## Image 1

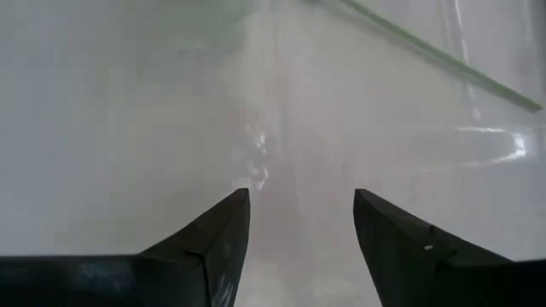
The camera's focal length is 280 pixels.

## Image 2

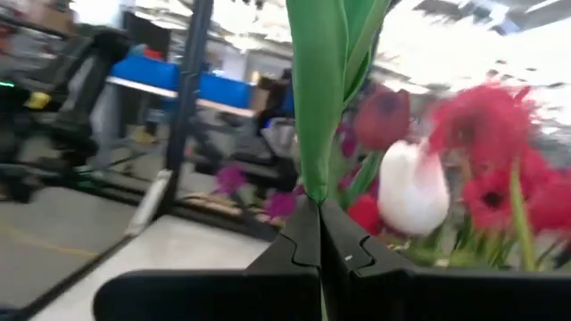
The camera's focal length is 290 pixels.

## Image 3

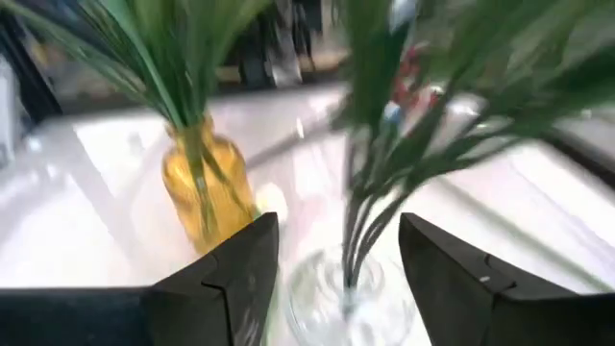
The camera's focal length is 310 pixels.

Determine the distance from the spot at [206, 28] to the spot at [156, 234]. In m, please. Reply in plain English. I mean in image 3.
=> Measured point to point, the spot at [206, 28] and the spot at [156, 234] are 0.228 m apart.
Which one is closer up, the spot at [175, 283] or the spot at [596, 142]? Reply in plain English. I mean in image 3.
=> Comparing the spot at [175, 283] and the spot at [596, 142], the smaller distance from the camera belongs to the spot at [175, 283].
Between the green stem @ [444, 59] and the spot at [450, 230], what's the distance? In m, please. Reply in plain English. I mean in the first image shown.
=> A straight line from the green stem @ [444, 59] to the spot at [450, 230] would be 0.139 m long.
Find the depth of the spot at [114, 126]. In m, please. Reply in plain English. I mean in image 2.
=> The spot at [114, 126] sits 2.605 m from the camera.
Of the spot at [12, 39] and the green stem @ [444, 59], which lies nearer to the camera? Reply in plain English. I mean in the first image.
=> Comparing the spot at [12, 39] with the green stem @ [444, 59], the nearer to the camera is the spot at [12, 39].
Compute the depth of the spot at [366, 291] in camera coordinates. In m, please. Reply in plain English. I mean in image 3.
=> The spot at [366, 291] appears at a camera distance of 0.261 m.
